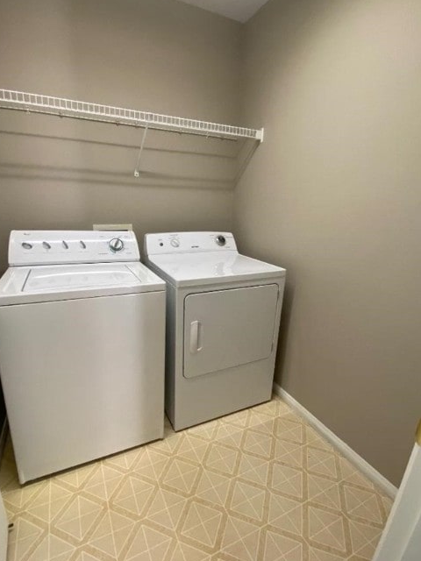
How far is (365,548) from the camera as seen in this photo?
117 cm

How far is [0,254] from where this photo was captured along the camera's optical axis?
1.68 metres

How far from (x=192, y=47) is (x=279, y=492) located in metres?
2.67

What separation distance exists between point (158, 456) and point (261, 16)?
2.74 metres

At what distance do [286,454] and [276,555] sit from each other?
504mm

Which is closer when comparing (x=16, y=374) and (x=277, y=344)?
(x=16, y=374)

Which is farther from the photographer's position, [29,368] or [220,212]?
[220,212]

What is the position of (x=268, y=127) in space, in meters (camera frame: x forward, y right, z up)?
(1.90, 0.37, 1.00)

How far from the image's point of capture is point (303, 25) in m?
1.59

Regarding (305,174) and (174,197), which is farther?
(174,197)

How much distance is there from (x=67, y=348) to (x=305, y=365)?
136 centimetres

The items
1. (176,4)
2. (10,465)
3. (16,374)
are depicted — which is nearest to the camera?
(16,374)

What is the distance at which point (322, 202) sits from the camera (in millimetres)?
1581

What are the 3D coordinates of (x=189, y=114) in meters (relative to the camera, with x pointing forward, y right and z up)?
(2.00, -0.15, 1.15)

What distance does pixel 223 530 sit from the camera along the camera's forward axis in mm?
1193

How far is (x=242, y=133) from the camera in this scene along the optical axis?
6.78ft

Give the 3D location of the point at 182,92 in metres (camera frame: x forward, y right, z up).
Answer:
(1.96, -0.19, 1.28)

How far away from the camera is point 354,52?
4.43 ft

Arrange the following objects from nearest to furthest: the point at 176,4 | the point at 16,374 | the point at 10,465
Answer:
1. the point at 16,374
2. the point at 10,465
3. the point at 176,4

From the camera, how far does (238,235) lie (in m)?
2.33

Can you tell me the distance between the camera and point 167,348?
1.60 m

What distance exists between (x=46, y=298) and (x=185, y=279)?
61cm

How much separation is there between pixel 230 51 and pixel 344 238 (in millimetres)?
1629
